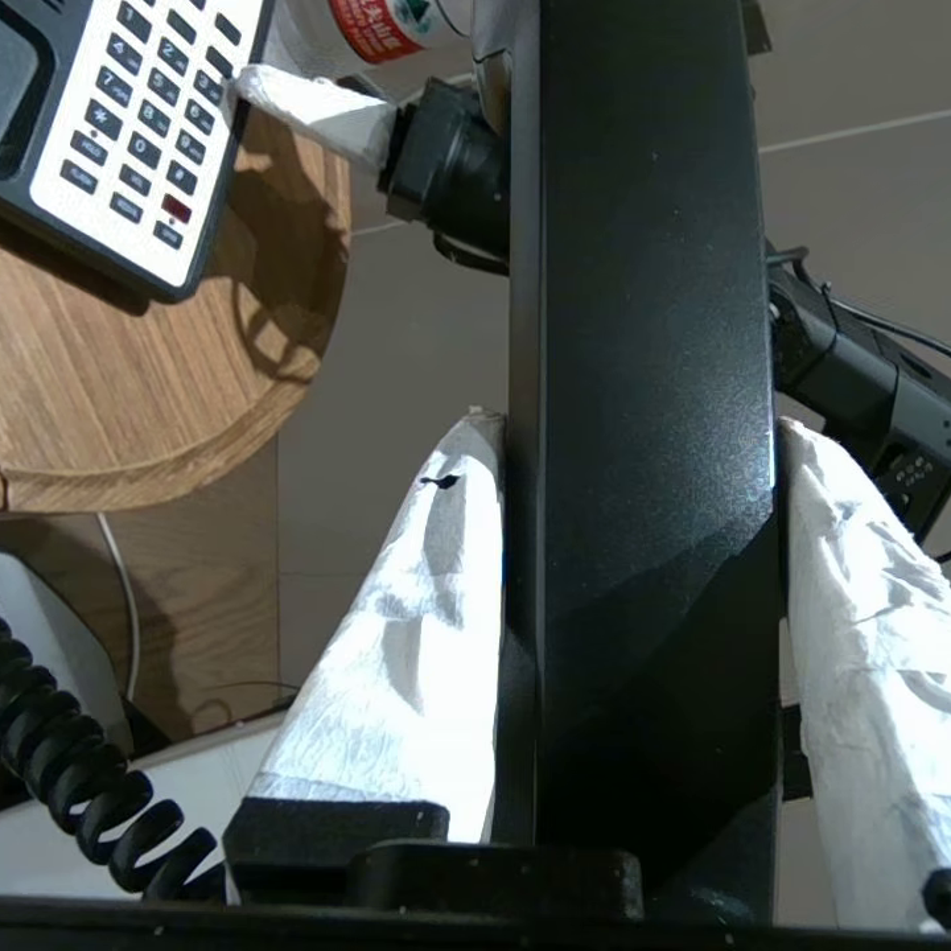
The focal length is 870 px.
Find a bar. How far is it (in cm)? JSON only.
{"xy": [637, 197], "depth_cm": 10.6}
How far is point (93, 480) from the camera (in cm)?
37.0
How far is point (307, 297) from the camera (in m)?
0.521
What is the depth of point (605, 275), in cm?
10.4
